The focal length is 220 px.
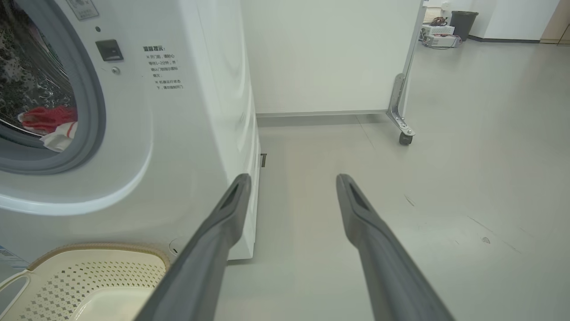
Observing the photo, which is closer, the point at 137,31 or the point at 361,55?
the point at 137,31

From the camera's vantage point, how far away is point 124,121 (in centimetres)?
27.8

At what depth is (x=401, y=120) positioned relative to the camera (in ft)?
2.979

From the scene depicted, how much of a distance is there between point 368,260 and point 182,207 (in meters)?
0.354

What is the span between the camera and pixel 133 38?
0.206m

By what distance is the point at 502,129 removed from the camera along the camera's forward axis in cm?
91.0

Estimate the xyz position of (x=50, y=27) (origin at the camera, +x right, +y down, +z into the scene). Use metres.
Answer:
(-0.237, -0.133, 0.204)

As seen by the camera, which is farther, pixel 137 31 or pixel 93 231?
pixel 93 231

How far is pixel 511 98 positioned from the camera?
1.154 metres

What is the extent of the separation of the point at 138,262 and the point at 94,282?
0.147 metres

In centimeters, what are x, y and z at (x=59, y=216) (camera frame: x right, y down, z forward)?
(-38.8, 9.7, 35.9)

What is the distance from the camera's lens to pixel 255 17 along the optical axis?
73.4 centimetres

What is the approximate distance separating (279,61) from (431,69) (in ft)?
4.600

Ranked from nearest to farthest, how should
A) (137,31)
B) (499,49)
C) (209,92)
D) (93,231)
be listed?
1. (137,31)
2. (209,92)
3. (93,231)
4. (499,49)

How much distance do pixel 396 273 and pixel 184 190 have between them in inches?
13.17

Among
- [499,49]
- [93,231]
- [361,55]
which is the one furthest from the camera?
[499,49]

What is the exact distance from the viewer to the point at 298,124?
1.030 m

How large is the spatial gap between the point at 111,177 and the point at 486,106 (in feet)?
5.089

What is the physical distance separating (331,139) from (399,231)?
1.499ft

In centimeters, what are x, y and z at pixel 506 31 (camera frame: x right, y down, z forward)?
(236.9, -137.3, 220.0)

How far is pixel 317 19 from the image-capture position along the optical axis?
743 mm

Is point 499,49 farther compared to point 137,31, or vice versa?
point 499,49

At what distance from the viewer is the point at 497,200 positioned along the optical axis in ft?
2.029
